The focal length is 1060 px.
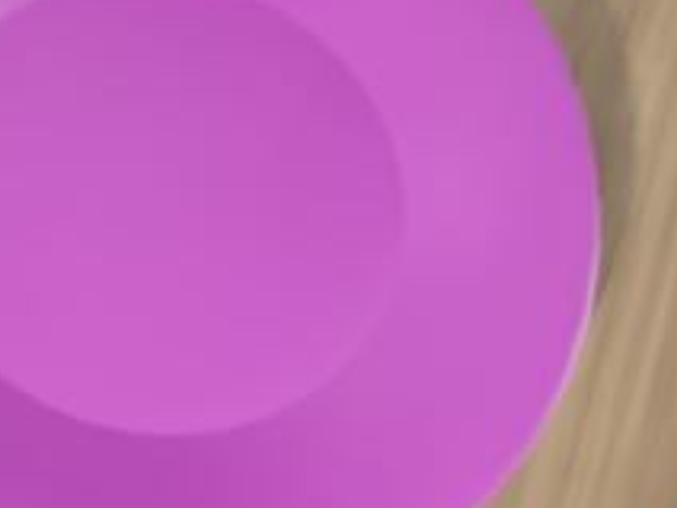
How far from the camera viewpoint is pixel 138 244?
261mm

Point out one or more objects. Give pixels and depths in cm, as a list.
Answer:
- plate (132,202): 26.4 cm

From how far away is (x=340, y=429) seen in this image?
252 millimetres

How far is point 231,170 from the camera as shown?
27.3cm

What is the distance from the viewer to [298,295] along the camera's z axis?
265 millimetres

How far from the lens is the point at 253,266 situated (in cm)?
26.5
